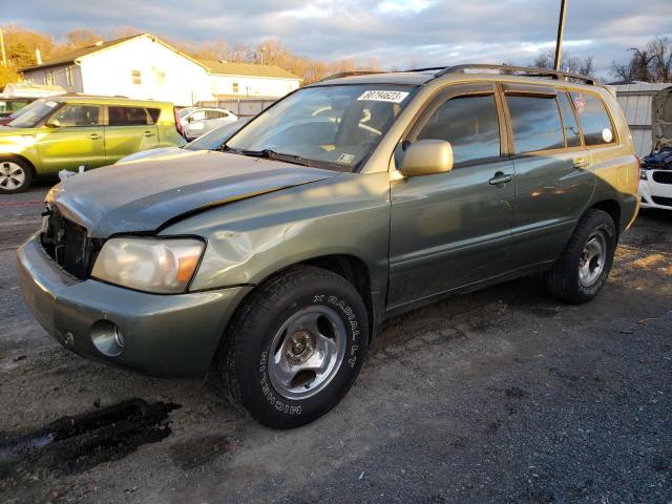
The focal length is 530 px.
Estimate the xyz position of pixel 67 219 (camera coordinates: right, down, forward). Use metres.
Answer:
(-1.37, -0.16, 2.74)

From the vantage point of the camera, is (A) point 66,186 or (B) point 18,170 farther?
(B) point 18,170

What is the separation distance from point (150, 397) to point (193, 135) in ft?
49.7

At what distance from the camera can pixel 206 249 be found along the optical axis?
230 centimetres

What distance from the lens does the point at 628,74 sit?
160 feet

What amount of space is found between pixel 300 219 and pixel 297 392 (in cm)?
88

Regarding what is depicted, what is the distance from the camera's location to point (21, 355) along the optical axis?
3385mm

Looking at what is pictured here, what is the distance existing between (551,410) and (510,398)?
224 mm

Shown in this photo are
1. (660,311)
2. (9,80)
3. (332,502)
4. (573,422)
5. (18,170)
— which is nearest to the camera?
(332,502)

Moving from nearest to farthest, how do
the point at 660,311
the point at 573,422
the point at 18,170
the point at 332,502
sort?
the point at 332,502 < the point at 573,422 < the point at 660,311 < the point at 18,170

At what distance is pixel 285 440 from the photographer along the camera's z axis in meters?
2.65

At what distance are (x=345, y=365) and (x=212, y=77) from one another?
53.0 meters

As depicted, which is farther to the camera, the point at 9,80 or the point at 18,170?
the point at 9,80

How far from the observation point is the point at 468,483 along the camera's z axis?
7.79 feet

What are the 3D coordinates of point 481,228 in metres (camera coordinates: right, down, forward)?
(0.93, -0.15, 3.44)

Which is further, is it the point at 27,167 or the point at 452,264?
the point at 27,167

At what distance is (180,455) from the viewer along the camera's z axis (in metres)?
2.51

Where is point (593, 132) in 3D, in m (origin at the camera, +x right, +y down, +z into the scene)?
(2.12, -0.98, 4.39)

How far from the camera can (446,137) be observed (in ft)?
10.8

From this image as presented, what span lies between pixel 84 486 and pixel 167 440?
1.41 feet

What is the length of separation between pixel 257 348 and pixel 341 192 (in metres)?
0.89

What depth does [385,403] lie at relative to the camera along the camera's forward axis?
2.99 m

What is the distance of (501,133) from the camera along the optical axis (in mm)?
3613
